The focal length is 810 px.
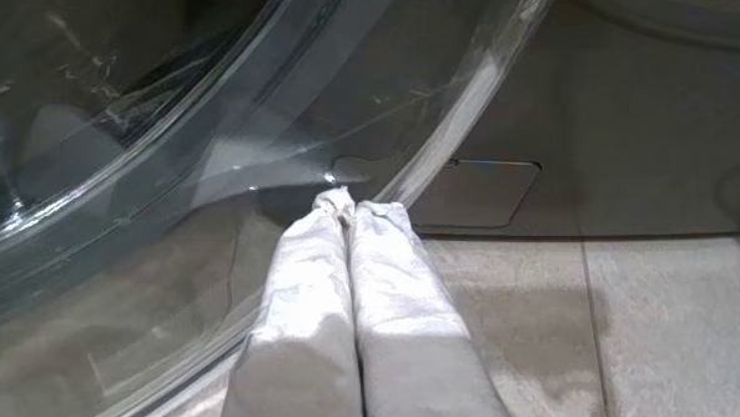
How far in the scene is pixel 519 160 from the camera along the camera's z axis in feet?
2.19

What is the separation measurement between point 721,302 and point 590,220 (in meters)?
0.16

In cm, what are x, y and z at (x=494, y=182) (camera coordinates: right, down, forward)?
(10.0, -2.0, 69.7)

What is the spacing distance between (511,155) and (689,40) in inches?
6.06

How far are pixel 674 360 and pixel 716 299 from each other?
8.0cm

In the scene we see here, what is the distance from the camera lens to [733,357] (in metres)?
0.77

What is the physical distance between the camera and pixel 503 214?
2.442 ft

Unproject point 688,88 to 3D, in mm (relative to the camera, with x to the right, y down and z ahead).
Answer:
(217, -82, 602)

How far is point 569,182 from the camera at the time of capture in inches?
27.74

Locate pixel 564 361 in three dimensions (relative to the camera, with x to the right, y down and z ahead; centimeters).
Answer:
(17.3, 14.0, 75.0)

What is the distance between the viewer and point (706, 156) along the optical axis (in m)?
0.69

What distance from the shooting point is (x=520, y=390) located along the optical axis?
0.73 meters

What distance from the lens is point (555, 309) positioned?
77.4cm

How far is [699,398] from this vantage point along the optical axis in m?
0.75

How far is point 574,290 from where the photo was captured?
30.97 inches
